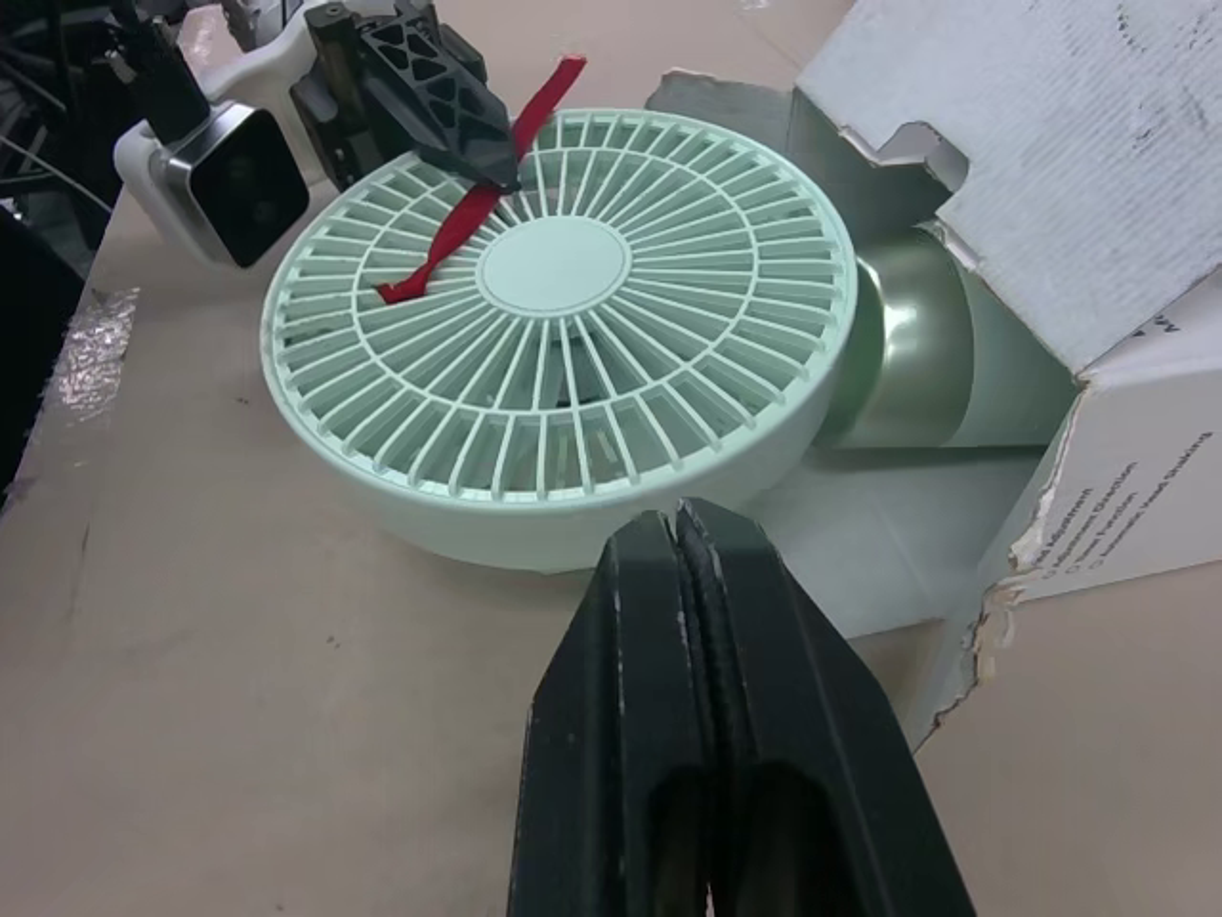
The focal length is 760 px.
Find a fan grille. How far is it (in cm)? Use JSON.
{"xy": [646, 304], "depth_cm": 15.8}
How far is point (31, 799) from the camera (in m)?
0.167
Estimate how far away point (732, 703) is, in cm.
6.2
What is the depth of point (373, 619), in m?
0.195
